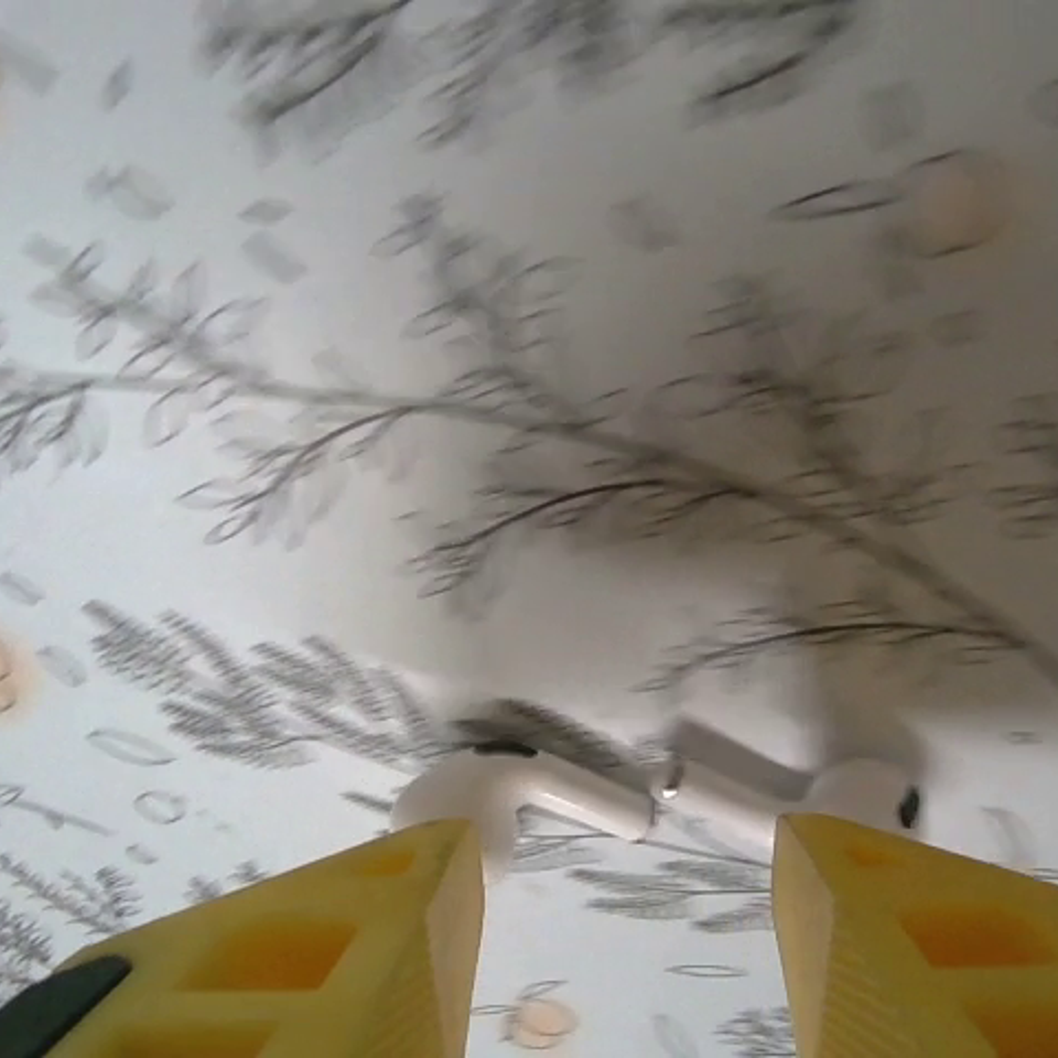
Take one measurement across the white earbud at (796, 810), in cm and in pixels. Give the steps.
Physical size: about 3.1 cm
Edges: (675, 810), (918, 810)
Apparent size = 918 - 675 = 243 px
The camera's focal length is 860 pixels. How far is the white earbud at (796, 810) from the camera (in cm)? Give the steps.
Depth = focal length * physical size / apparent size = 860 * 3.1 / 243 = 11.0 cm
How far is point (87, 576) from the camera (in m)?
0.107
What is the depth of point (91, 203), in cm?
8.6
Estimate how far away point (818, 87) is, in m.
0.076
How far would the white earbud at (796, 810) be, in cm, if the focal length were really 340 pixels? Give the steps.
Depth = focal length * physical size / apparent size = 340 * 3.1 / 243 = 4.3 cm
